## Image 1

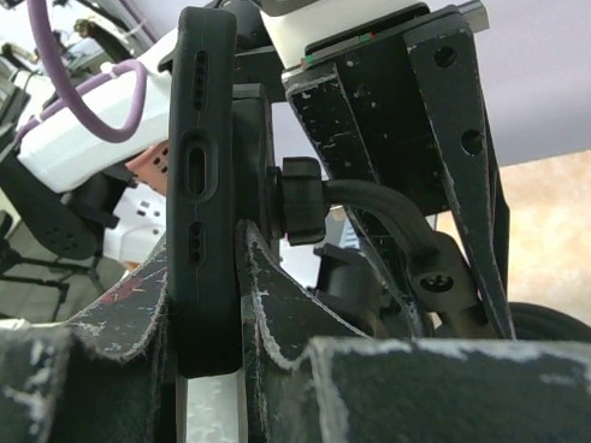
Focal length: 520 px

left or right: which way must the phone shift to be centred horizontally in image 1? right
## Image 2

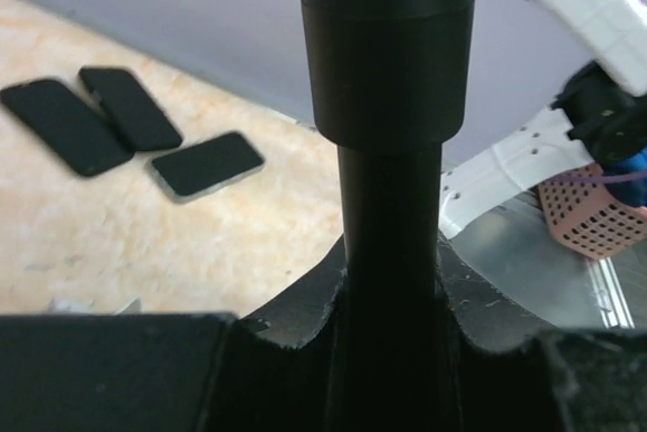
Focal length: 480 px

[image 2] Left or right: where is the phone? left
